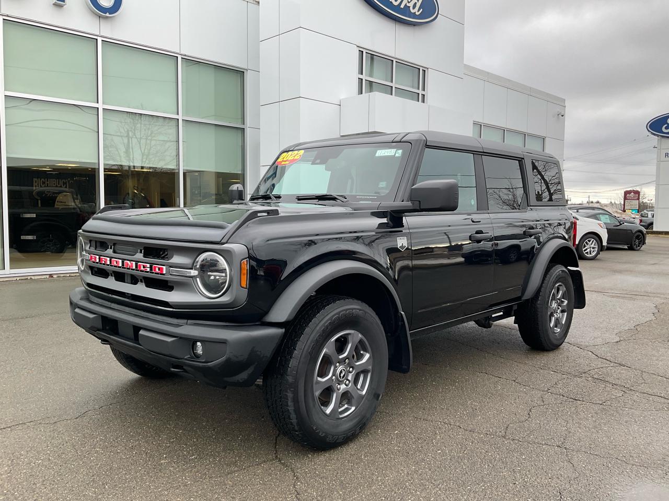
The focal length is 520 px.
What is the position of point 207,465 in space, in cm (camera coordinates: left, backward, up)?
(69, -283, -117)

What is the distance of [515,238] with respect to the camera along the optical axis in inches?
176

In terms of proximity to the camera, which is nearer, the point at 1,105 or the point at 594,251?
the point at 1,105

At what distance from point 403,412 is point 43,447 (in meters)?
2.24

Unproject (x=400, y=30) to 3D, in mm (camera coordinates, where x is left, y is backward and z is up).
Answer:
(-1685, -13359, 5673)

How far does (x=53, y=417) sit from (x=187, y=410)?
34.6 inches

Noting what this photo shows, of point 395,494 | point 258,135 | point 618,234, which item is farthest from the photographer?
point 618,234

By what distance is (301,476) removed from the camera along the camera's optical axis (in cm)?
272

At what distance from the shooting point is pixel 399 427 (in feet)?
10.9

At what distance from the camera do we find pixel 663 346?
543 cm

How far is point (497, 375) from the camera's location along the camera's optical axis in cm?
440

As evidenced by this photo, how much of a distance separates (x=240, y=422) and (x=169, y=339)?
1.05 m

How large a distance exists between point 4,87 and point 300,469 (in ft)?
31.8

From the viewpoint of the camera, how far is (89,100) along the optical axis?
10.3m

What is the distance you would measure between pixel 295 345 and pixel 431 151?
1944 mm

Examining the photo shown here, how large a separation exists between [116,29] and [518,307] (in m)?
9.67

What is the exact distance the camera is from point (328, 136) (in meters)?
11.9

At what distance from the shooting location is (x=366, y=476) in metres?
2.73

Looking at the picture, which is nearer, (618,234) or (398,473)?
(398,473)

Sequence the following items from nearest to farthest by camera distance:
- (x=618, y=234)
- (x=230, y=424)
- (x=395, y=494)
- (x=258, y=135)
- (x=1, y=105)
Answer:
(x=395, y=494), (x=230, y=424), (x=1, y=105), (x=258, y=135), (x=618, y=234)

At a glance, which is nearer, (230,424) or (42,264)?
(230,424)

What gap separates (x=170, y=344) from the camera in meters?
2.59

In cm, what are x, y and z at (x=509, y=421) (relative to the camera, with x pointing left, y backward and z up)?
(-116, -343, -113)
